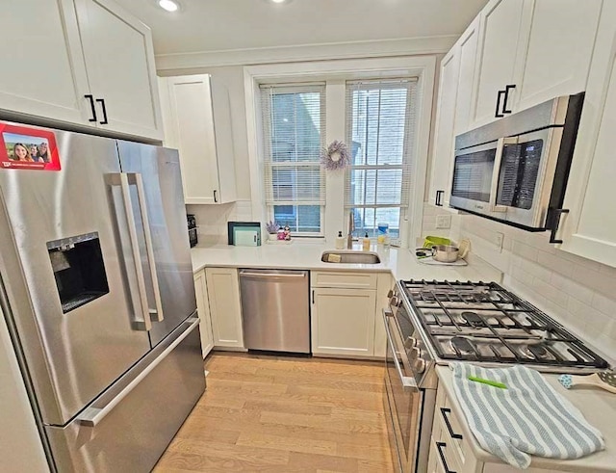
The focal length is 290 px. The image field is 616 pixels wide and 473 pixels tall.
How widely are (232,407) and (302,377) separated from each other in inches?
22.4

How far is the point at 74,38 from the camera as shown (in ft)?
3.97

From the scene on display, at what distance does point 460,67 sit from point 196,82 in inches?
76.2

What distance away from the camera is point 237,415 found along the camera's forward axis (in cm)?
196

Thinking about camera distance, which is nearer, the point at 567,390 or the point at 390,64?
the point at 567,390

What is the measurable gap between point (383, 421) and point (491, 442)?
136 centimetres

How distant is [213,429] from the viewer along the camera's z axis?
185 cm

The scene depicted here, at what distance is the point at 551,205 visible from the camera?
950 mm

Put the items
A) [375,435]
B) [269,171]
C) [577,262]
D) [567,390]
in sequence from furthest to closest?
[269,171], [375,435], [577,262], [567,390]

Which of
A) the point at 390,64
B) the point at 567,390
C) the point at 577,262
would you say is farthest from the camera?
the point at 390,64

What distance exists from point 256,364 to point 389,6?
110 inches

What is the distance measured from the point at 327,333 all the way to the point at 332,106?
2.04m

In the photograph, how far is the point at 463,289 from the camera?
167 centimetres

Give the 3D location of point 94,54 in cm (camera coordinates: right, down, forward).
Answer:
(-97, -83, 132)

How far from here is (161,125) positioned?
5.97 feet

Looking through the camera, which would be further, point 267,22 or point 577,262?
point 267,22

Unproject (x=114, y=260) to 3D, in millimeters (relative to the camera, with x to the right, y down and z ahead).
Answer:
(-855, 106, 1272)

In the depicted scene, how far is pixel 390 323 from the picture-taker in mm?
1728

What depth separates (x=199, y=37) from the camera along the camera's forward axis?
222 centimetres

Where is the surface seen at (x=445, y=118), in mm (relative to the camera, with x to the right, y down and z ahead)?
(971, -838, 2043)

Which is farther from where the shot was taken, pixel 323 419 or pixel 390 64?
pixel 390 64

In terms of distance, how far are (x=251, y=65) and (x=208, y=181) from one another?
110 centimetres

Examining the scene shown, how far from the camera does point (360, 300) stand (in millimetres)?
2295
